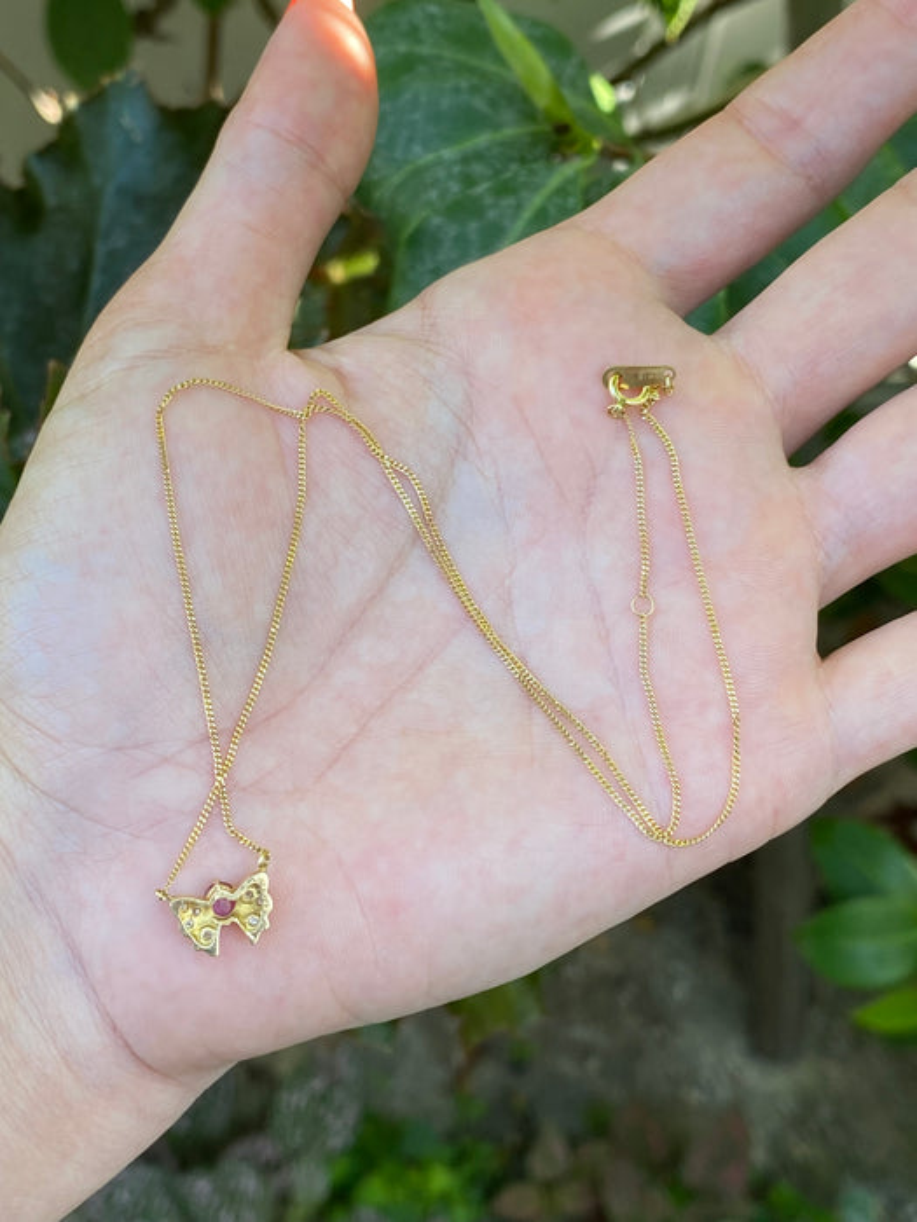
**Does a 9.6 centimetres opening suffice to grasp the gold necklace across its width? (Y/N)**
Y

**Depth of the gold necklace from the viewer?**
22.4 centimetres

